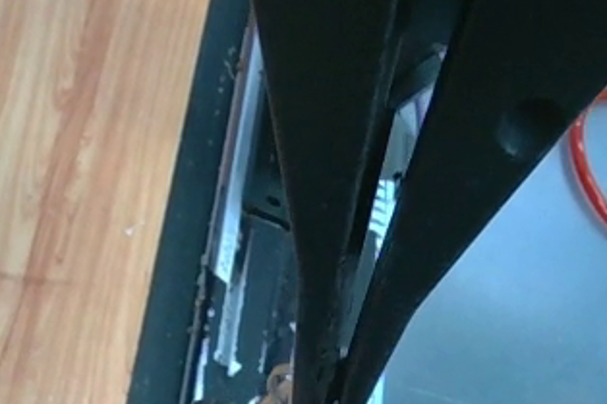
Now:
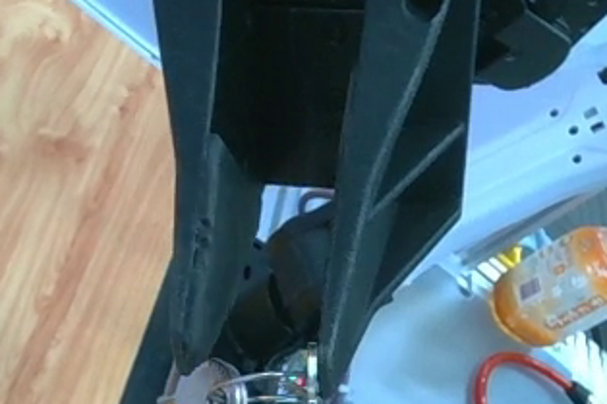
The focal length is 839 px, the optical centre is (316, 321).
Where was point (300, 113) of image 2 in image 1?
out of view
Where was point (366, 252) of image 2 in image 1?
moved
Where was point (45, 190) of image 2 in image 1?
out of view
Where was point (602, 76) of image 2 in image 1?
out of view
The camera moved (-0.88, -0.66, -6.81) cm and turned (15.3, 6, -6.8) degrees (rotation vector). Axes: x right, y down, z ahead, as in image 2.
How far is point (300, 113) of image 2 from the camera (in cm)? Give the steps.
Match in image 1: out of view, so can't triangulate
Depth ≈ 21.5 cm
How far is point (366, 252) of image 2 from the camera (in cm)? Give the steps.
Match in image 1: it moved, so can't triangulate
Depth ≈ 17.5 cm
